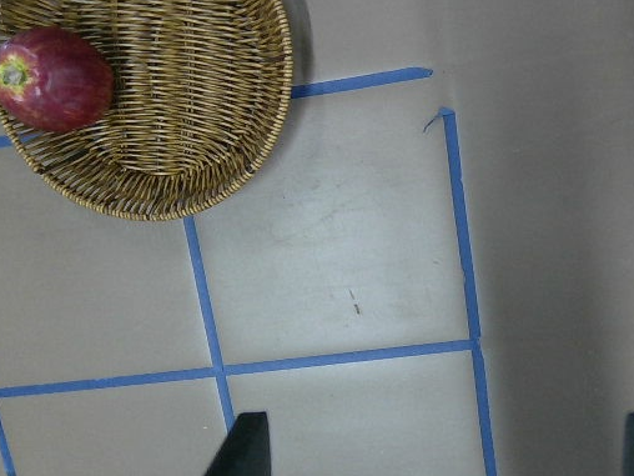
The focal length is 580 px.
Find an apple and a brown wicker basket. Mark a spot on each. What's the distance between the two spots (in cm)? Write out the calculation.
Apple: at (49, 76), depth ~ 42.3 cm
Brown wicker basket: at (185, 14), depth ~ 47.4 cm
Difference across the image ~ 10.5 cm
Depth difference = 47.4 - 42.3 = 5.1 cm
Total distance = sqrt(difference across the image**2 + depth difference**2) = sqrt(10.5**2 + 5.1**2) = 11.7 cm
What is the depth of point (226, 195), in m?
0.467
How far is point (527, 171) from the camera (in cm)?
48.1
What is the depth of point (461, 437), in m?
0.529
